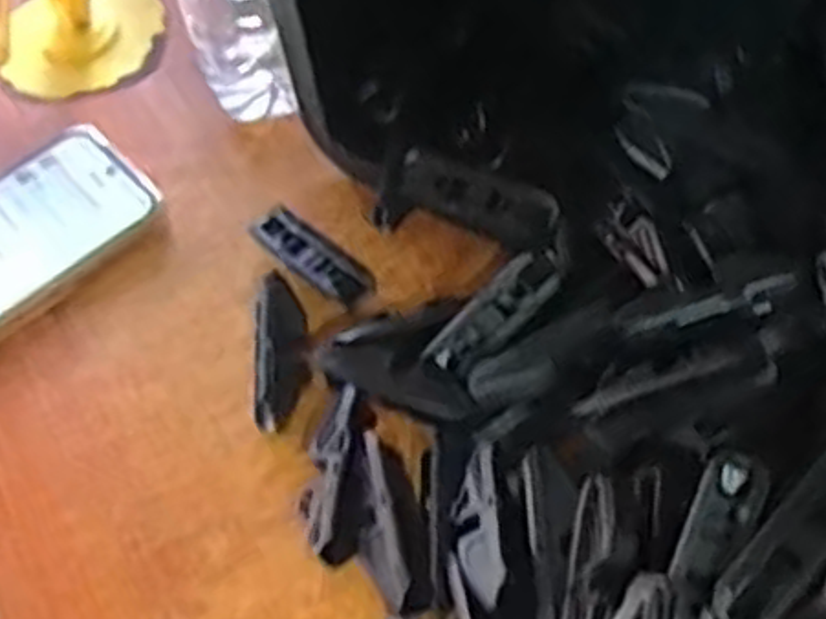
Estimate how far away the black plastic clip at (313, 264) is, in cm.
49.5
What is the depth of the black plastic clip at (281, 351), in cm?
47.7
